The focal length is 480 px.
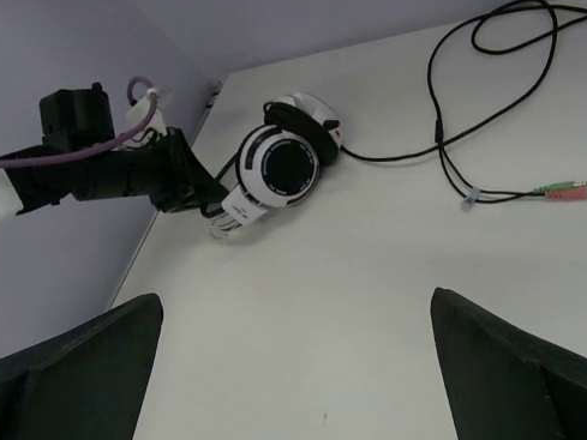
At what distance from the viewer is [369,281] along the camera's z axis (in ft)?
1.578

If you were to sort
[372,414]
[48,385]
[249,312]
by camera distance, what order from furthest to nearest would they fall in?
[249,312], [372,414], [48,385]

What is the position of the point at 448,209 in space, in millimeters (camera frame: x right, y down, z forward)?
(155, -11, 471)

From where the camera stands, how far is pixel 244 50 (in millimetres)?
817

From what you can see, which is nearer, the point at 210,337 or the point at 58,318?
the point at 210,337

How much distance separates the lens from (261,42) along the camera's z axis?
783mm

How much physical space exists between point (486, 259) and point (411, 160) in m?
0.157

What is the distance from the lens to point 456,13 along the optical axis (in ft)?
1.968

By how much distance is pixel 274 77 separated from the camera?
792 mm

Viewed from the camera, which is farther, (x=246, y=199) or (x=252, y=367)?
(x=246, y=199)

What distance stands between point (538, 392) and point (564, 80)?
48.5 cm

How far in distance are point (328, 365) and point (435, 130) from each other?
0.931 feet

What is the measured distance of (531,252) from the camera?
400 mm

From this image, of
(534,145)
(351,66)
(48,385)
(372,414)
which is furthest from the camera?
(351,66)

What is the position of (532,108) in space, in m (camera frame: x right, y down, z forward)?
(0.242, -0.113, 0.474)

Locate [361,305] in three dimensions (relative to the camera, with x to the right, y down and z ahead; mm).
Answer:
(69, 86, 470)

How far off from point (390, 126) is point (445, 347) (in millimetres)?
475

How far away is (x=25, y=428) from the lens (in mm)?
80

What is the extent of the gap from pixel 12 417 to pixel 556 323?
0.381m

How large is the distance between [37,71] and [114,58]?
0.129m

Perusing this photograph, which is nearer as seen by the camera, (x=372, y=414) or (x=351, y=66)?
(x=372, y=414)

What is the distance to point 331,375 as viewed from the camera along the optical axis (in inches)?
17.67

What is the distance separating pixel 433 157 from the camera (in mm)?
515
